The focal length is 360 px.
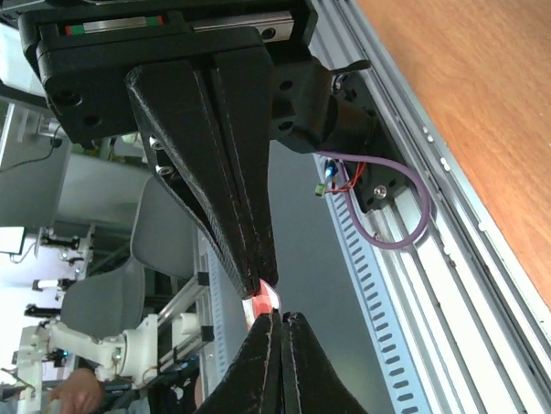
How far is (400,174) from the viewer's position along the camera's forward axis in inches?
14.75

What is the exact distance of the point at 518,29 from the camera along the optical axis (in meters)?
0.30

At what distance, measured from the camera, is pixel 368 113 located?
0.42 meters

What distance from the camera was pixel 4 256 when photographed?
2.89 m

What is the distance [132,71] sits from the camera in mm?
109

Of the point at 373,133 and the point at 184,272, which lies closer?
the point at 373,133

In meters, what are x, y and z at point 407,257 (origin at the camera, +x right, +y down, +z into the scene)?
(0.133, 0.050, 0.359)

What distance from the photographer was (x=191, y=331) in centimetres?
78.2

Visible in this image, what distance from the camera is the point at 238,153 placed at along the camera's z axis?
115mm

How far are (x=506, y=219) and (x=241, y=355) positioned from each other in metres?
0.29

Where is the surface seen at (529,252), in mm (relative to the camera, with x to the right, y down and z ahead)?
(194, 35, 270)

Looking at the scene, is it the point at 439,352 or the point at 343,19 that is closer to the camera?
the point at 439,352

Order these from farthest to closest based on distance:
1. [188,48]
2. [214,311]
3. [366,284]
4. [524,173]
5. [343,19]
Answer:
1. [214,311]
2. [343,19]
3. [366,284]
4. [524,173]
5. [188,48]

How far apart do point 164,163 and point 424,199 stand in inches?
11.03

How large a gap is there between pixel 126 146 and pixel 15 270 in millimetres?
2337

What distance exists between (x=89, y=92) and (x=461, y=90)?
1.108 feet

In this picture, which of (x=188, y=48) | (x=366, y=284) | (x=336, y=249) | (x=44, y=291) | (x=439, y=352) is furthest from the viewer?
(x=44, y=291)

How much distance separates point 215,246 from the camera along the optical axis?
0.441 ft

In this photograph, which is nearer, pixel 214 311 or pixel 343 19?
pixel 343 19

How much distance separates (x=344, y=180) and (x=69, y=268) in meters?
3.26

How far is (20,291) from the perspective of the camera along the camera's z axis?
293.8 centimetres

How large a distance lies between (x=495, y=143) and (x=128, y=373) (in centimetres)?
90.8

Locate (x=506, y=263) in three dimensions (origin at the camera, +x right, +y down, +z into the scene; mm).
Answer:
(186, 46, 285)
